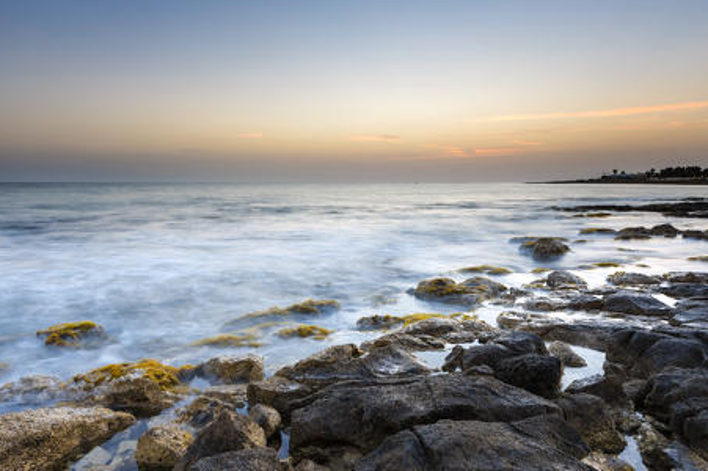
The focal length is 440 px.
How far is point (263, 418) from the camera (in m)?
3.906
